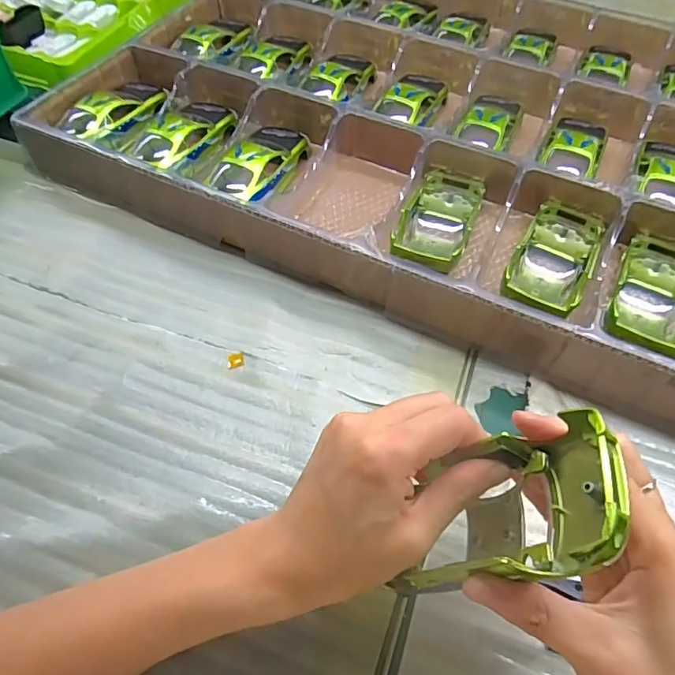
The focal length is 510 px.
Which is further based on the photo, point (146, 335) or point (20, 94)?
point (20, 94)

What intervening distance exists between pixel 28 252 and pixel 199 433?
8.92 inches

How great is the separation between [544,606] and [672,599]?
0.043 metres

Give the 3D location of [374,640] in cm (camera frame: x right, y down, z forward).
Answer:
(1.9, 15.7, 26.3)

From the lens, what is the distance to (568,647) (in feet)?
0.583

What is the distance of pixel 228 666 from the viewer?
0.256 meters

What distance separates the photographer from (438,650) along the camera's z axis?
258 millimetres

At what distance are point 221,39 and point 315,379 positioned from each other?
419 millimetres

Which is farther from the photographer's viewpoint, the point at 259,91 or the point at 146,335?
the point at 259,91

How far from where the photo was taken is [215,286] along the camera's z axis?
0.393 m

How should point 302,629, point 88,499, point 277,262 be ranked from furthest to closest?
point 277,262, point 88,499, point 302,629

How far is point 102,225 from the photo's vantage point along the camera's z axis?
0.430 m

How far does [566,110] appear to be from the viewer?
1.685ft

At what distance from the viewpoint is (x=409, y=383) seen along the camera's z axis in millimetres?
349

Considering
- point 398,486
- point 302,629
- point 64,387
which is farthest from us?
point 64,387

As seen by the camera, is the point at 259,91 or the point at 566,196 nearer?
the point at 566,196

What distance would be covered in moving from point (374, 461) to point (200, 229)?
0.273m

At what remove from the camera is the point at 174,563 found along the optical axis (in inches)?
9.13

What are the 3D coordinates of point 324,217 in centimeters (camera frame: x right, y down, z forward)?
(-1.1, -10.2, 42.9)

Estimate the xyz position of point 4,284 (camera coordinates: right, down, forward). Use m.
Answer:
(-0.256, -0.041, 0.390)

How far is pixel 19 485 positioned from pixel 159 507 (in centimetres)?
9.0

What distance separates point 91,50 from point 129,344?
1.292 feet

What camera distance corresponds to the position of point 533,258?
0.407 m
